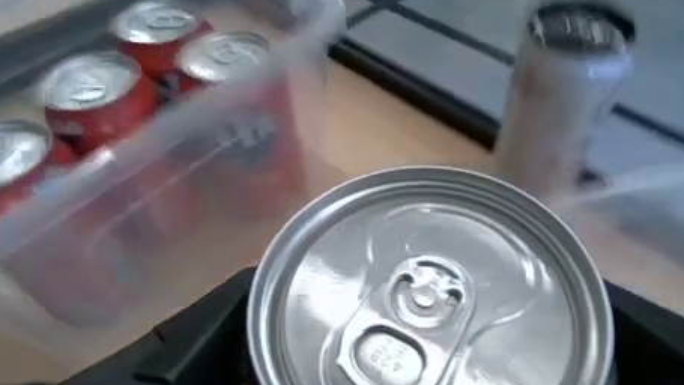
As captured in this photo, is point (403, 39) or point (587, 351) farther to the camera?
point (403, 39)

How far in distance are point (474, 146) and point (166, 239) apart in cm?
25.6

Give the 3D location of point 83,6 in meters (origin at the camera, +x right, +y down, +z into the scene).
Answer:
(-0.189, -0.136, 0.381)

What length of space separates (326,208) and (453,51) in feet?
6.617

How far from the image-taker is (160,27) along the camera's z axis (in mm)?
340

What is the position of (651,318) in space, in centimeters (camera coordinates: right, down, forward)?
(5.3, 2.1, 7.7)

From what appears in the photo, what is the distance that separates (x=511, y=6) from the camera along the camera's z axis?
2.222 meters

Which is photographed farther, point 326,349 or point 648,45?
point 648,45

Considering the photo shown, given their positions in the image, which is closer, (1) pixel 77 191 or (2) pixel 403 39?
(1) pixel 77 191

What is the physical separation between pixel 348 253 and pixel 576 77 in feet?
0.653

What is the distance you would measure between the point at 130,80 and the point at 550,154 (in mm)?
251

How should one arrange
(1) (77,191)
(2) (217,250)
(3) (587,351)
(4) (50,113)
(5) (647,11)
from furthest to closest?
(5) (647,11), (2) (217,250), (4) (50,113), (1) (77,191), (3) (587,351)

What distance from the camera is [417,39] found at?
204.4 cm

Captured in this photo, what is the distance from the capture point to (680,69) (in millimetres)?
1810

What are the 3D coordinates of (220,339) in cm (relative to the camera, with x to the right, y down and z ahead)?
(-1.9, 2.3, 7.6)

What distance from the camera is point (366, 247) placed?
0.292 feet

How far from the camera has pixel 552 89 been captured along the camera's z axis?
0.792ft

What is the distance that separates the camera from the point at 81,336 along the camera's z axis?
331mm

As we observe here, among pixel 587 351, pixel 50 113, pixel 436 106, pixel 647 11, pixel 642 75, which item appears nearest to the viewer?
pixel 587 351

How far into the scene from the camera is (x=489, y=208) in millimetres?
91

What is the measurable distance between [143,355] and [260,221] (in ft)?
1.017

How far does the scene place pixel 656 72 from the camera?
1807 millimetres

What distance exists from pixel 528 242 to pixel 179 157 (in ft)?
0.775
